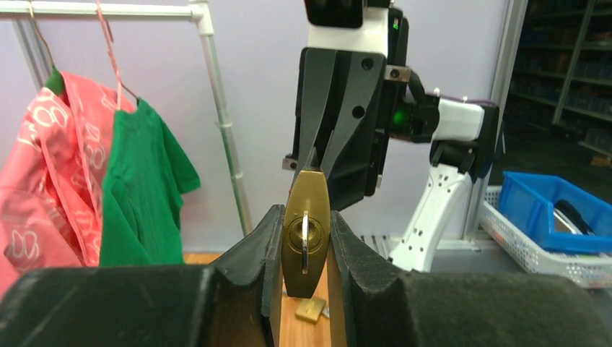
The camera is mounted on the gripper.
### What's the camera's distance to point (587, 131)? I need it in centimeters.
375.1

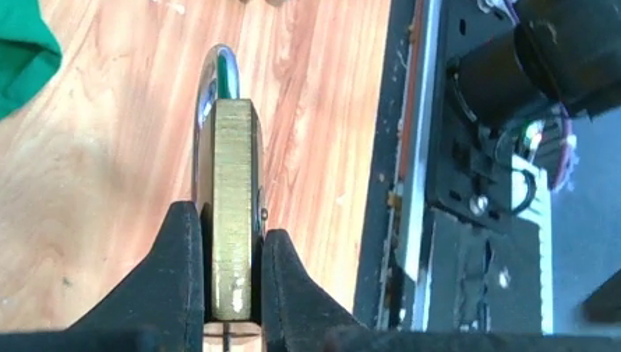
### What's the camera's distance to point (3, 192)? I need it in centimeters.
25.8

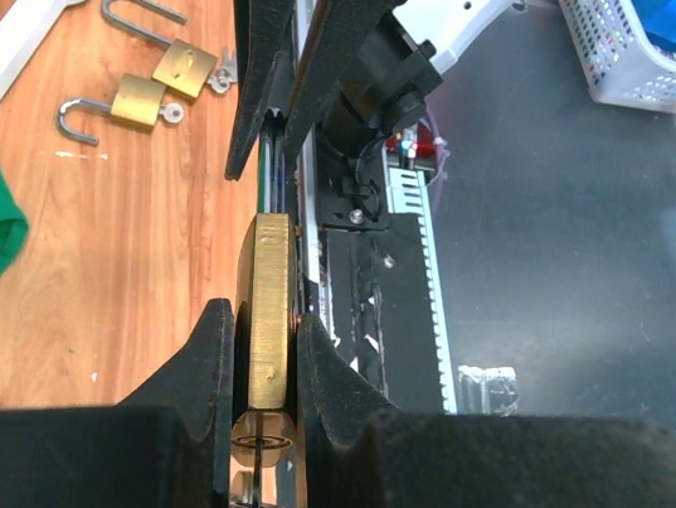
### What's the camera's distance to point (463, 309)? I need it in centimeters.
52.1

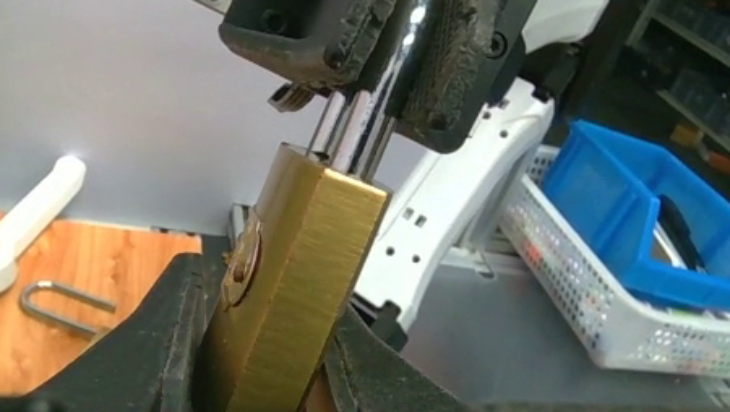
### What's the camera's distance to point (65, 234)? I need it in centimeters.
66.0

